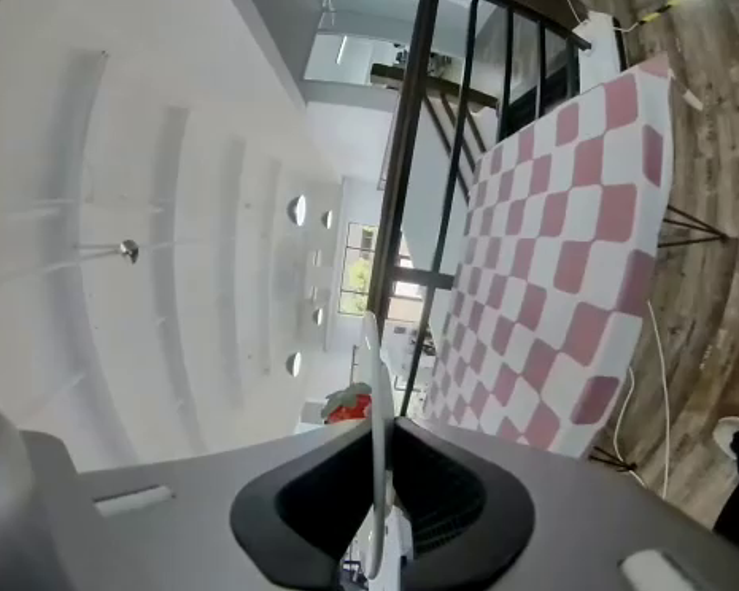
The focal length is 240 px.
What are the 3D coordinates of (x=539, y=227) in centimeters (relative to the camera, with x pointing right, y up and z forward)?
(32.8, 13.3, 39.2)

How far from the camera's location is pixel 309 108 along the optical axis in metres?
2.902

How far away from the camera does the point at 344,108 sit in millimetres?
2851

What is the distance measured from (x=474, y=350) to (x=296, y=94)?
135.30 inches

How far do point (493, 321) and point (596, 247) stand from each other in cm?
29.1

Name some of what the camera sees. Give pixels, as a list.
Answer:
- strawberry [345,410]

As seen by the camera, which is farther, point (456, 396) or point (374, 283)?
point (374, 283)

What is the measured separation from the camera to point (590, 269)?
0.274 m

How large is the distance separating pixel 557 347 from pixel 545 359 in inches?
1.32

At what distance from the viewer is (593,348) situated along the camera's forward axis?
0.254 metres

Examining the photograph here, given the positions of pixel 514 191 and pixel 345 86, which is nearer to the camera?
pixel 514 191

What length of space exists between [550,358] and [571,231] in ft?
0.714

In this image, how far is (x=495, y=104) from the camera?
1.868m

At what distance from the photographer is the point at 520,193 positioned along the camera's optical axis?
1.489 feet

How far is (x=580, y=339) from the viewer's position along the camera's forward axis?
0.915 feet

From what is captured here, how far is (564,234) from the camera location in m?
0.327

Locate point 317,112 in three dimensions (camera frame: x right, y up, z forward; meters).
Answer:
(-0.798, 2.651, 2.968)
